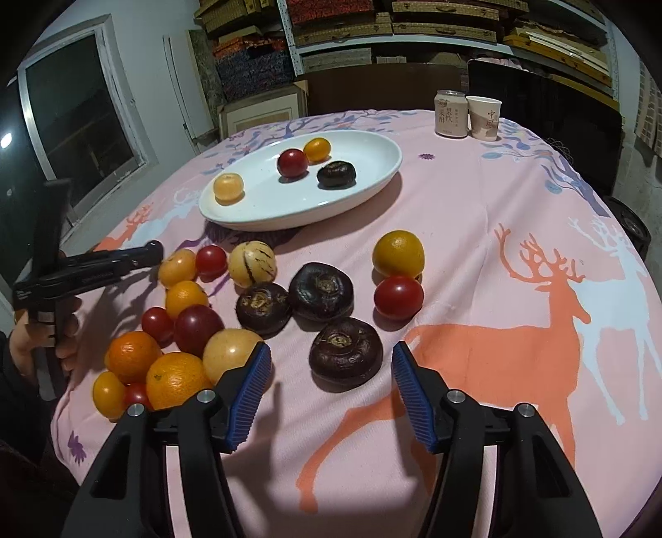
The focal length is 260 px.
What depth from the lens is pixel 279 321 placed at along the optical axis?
0.534ft

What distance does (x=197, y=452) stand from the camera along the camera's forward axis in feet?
0.165

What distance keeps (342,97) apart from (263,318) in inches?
54.40

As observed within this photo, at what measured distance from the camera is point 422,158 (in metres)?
0.324

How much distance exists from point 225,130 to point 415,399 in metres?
1.786

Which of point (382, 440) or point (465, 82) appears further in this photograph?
point (465, 82)

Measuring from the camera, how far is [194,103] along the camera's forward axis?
114.6 cm

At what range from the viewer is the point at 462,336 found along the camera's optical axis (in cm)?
14.3

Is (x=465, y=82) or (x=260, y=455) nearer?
(x=260, y=455)

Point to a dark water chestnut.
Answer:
[346,354]

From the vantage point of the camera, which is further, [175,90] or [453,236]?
[175,90]

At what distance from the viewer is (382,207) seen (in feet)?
0.814

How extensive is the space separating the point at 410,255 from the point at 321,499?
0.154 m

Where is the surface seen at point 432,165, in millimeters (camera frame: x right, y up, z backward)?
(137, 160, -304)

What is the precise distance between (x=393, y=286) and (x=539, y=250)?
0.156m

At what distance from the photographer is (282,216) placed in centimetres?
20.1

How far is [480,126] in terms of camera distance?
1.152 feet

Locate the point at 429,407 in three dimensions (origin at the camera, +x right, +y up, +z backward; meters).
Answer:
(0.032, -0.041, -0.072)
